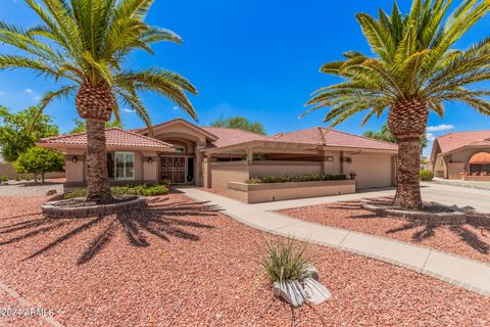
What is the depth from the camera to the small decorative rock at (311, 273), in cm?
421.9
